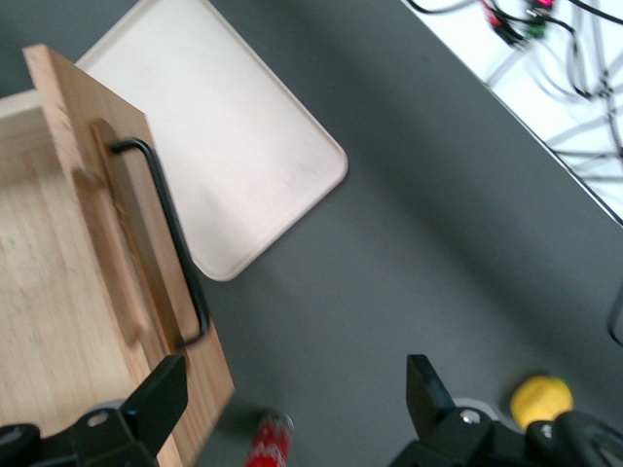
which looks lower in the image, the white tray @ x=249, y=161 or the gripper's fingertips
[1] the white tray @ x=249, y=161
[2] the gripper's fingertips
2
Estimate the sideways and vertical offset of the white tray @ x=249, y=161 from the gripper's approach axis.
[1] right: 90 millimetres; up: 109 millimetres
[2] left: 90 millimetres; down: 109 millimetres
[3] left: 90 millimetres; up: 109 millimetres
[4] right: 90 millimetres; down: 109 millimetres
3
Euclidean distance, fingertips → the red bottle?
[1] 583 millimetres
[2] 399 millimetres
2
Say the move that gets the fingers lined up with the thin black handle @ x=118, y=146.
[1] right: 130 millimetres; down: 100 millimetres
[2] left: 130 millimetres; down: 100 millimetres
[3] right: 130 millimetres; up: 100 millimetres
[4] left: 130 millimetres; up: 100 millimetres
4
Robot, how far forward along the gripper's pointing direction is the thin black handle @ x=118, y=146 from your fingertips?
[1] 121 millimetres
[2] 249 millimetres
1
